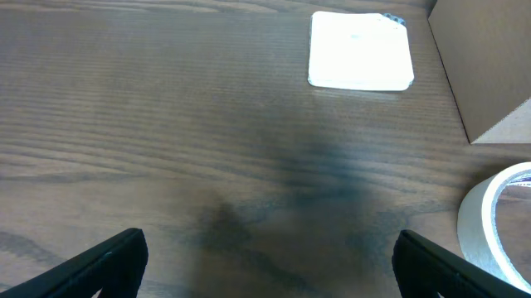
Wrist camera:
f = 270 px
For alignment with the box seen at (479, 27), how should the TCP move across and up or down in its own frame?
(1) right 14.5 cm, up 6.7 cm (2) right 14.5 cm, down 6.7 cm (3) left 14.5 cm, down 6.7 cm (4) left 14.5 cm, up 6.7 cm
(1)
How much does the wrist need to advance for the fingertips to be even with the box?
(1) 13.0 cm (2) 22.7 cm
(1)
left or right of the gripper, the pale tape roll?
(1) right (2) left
(1)
